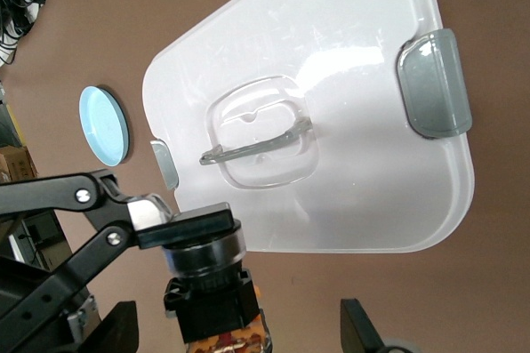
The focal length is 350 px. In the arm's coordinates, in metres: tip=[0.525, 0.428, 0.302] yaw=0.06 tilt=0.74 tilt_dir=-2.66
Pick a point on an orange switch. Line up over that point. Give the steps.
Orange switch: at (221, 321)
Spot straight below the gripper: (366, 200)
Offset right in the picture ≈ -0.010 m
Offset up in the picture ≈ -0.014 m
Picture right, in the arm's axes = (cos(yaw), sin(yaw)) = (cos(0.06), sin(0.06)) = (0.998, 0.060)
Picture up, in the arm's axes = (-sin(yaw), cos(yaw)) = (-0.060, 0.998)
Move = offset right × picture right + offset up × picture up = -0.010 × (0.998, 0.060) + (-0.014) × (-0.060, 0.998) = (-0.009, -0.015) m
Goal = tip + move = (0.525, 0.428) + (-0.009, -0.015) = (0.516, 0.413) m
Distance to move = √((-0.009)² + (-0.015)²) = 0.017 m
Lined up before moving (within 0.02 m)? 0.017 < 0.02, so yes
